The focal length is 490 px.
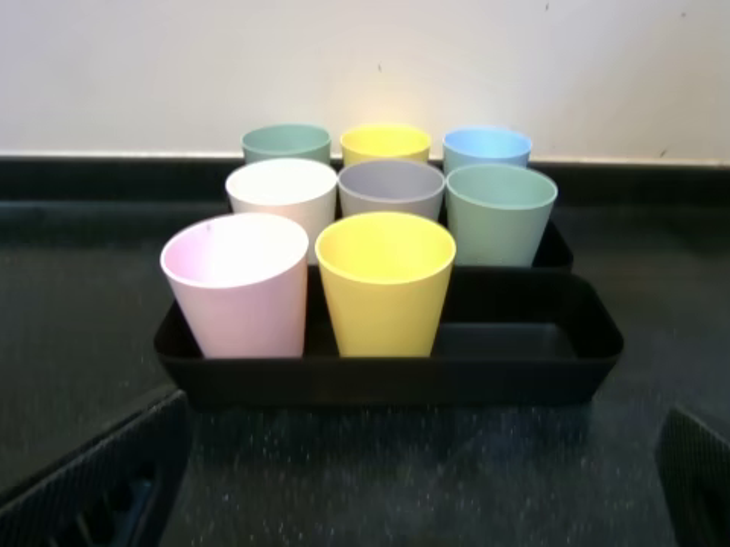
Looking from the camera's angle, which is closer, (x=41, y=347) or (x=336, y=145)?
(x=41, y=347)

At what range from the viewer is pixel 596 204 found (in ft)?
1.57

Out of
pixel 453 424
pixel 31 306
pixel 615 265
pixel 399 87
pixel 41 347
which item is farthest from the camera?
pixel 399 87

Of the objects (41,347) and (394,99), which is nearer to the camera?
(41,347)

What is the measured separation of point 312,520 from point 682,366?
0.811 feet

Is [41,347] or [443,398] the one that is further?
[41,347]

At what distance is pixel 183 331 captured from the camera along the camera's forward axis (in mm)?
291

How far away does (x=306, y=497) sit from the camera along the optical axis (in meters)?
0.24

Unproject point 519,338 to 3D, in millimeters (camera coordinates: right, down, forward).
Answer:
(104, 44, 326)

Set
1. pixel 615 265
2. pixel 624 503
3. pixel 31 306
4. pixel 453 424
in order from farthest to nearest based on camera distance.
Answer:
pixel 615 265
pixel 31 306
pixel 453 424
pixel 624 503

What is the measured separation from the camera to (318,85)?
0.44 m

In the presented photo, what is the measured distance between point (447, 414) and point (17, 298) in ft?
1.07

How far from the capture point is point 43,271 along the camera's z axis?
1.335ft

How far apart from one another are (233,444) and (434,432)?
0.11 meters

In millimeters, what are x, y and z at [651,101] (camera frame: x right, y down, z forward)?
(266, -160, 437)

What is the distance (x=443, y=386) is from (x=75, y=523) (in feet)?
0.71

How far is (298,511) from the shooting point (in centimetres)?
23.3

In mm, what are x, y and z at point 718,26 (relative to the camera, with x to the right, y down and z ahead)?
(306, -214, 403)

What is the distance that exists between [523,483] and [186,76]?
1.380 ft

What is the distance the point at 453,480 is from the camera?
0.24m

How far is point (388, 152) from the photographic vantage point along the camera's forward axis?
0.42m

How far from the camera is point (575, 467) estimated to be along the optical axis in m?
0.25

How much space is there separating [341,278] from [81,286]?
0.26m
